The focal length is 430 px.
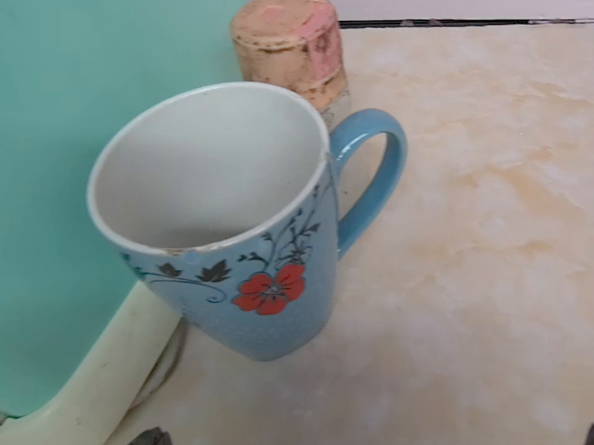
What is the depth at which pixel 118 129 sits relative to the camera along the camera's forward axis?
19.4cm

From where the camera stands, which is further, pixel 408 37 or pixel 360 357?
pixel 408 37

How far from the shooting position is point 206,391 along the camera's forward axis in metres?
0.218

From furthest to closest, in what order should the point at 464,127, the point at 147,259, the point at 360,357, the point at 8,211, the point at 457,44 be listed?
the point at 457,44 → the point at 464,127 → the point at 360,357 → the point at 8,211 → the point at 147,259

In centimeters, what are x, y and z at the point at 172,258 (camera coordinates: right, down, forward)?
(-3.5, 1.0, 13.3)

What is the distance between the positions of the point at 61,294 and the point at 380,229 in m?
0.159

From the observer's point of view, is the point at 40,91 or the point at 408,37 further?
the point at 408,37

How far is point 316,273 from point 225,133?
6.9 cm

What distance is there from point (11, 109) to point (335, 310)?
0.156 metres

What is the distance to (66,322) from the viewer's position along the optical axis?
0.184 meters

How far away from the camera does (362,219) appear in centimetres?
21.4

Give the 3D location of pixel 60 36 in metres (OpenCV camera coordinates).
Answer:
(-0.084, -0.064, 0.173)

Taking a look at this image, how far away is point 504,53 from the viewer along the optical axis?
0.341 metres

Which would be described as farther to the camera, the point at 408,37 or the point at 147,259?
the point at 408,37

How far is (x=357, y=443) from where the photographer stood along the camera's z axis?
0.187 metres

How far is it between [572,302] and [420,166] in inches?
4.86

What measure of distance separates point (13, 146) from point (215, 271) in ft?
0.270

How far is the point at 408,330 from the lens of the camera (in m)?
0.212

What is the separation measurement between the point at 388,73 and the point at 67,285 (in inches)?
10.80

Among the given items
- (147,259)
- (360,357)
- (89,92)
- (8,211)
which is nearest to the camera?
(147,259)

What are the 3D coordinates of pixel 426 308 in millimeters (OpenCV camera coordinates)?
(70, 42, 217)

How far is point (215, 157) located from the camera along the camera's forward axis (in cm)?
19.4

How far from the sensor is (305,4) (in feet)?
0.640
